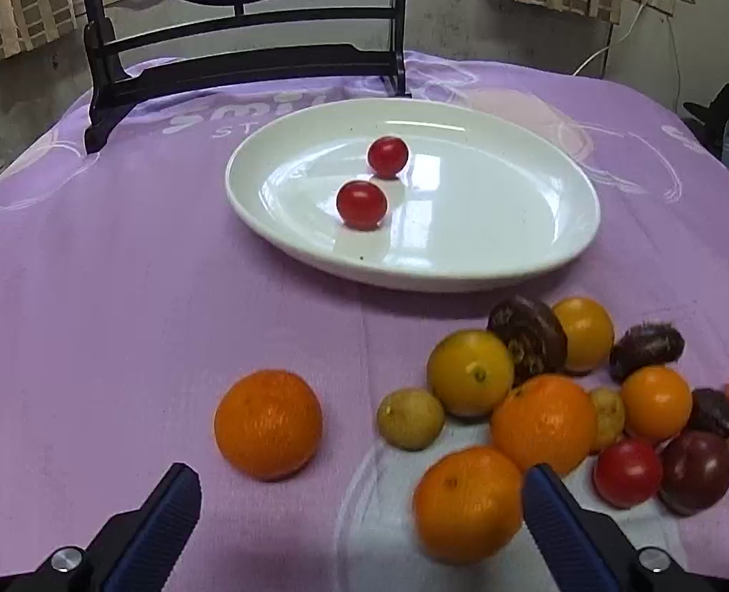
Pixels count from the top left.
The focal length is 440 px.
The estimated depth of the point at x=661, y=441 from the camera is 162 mm.
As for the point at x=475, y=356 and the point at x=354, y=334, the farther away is the point at x=354, y=334.
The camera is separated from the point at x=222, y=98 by 461 mm.
